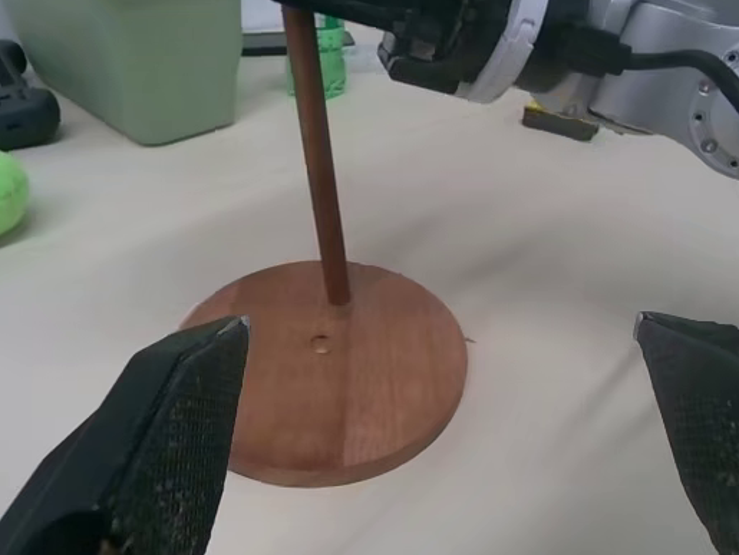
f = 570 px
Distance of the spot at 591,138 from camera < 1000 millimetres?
Yes
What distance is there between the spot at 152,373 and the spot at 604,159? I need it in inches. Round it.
18 inches
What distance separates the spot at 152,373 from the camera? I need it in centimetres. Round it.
7 centimetres
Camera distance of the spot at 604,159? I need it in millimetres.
449 millimetres
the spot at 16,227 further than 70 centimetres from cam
No
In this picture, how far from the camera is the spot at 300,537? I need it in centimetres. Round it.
19 centimetres
